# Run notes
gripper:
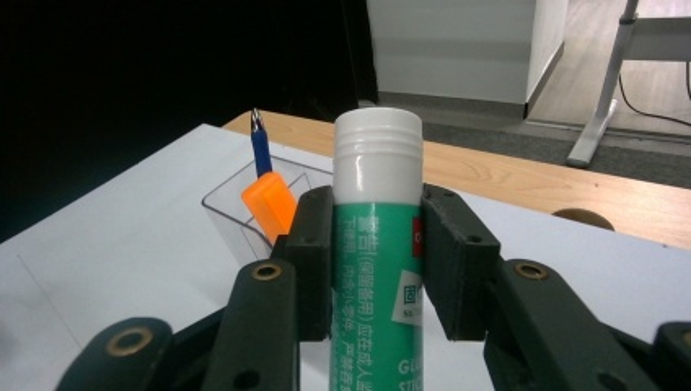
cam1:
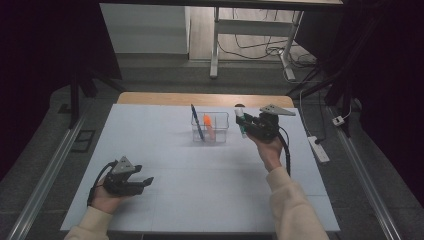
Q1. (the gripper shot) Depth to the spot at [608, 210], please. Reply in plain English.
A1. The distance from the camera to the spot at [608, 210] is 31.1 centimetres.

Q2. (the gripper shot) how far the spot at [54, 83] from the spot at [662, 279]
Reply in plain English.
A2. The distance separating the spot at [54, 83] and the spot at [662, 279] is roughly 111.0 centimetres.

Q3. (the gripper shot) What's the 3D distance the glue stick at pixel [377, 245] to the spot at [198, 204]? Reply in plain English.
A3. Measured point to point, the glue stick at pixel [377, 245] and the spot at [198, 204] are 37.1 centimetres apart.

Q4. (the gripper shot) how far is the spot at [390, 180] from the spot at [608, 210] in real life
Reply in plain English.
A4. The spot at [608, 210] and the spot at [390, 180] are 31.3 centimetres apart.

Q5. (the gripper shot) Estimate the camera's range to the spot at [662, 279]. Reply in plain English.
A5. The estimated depth of the spot at [662, 279] from the camera is 23.2 centimetres.

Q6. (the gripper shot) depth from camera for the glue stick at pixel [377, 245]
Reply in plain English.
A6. The scene depth at the glue stick at pixel [377, 245] is 8.7 centimetres.

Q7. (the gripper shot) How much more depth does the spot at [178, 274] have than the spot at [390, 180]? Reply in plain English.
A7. The distance from the camera to the spot at [178, 274] exceeds that to the spot at [390, 180] by 23.7 centimetres.

